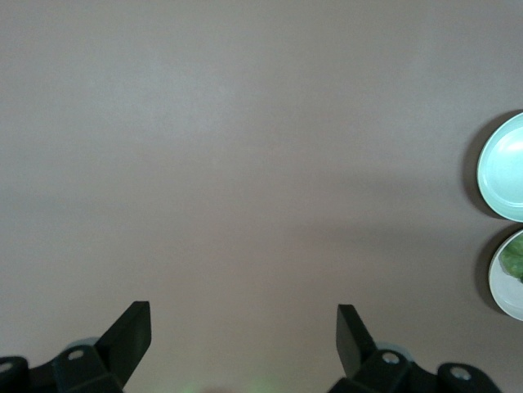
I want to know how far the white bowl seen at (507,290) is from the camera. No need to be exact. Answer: approximately 604 mm
